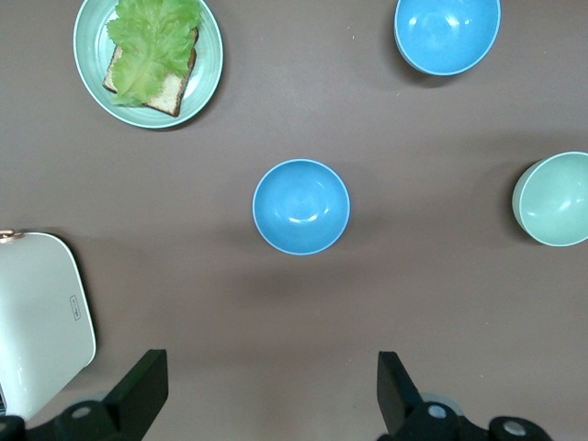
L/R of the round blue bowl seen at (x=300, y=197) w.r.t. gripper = Right.
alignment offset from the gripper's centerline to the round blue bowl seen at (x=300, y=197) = Right: 1.6 centimetres / up: 6.9 centimetres.
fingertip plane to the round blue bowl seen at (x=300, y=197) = 37.0 centimetres.
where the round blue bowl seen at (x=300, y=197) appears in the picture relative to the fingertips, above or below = Above.
